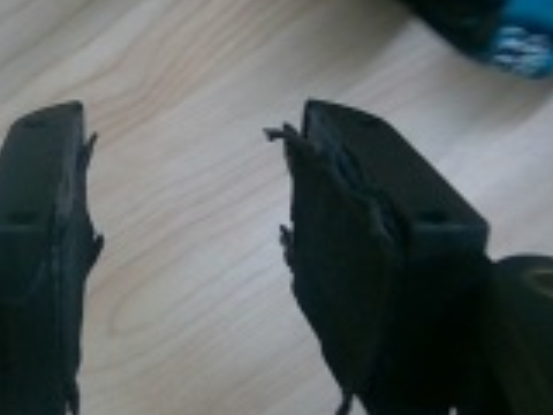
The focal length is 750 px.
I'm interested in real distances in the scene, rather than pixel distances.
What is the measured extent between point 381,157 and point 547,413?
0.129 ft

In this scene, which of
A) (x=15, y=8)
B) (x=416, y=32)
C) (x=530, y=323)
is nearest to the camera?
(x=530, y=323)

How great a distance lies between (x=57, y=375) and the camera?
0.271ft

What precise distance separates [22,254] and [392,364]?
4.3 cm

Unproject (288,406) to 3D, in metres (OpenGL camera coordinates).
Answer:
(0.003, -0.059, -0.229)

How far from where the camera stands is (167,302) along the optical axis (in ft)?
0.719

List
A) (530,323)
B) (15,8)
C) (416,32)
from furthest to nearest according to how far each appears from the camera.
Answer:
(416,32), (15,8), (530,323)

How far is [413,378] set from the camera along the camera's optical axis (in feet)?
0.292

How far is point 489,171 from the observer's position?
23.9 centimetres

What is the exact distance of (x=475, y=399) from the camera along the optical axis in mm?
84

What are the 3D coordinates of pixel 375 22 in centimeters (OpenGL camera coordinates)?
(2.8, 5.5, -22.8)

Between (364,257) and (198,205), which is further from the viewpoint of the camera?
(198,205)

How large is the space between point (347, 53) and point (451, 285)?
15.2 cm

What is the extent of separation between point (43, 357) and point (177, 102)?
0.471 feet

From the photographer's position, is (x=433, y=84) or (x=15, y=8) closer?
(x=15, y=8)

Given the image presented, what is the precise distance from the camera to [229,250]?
0.729 feet

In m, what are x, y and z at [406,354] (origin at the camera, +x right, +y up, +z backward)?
(0.014, -0.016, -0.088)

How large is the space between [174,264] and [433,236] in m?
0.145

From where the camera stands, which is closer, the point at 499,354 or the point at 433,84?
the point at 499,354

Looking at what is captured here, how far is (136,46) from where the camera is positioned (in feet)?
0.698

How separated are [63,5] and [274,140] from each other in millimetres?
73

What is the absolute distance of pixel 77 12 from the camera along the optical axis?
0.208 meters

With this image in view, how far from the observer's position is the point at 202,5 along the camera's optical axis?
21.6 cm
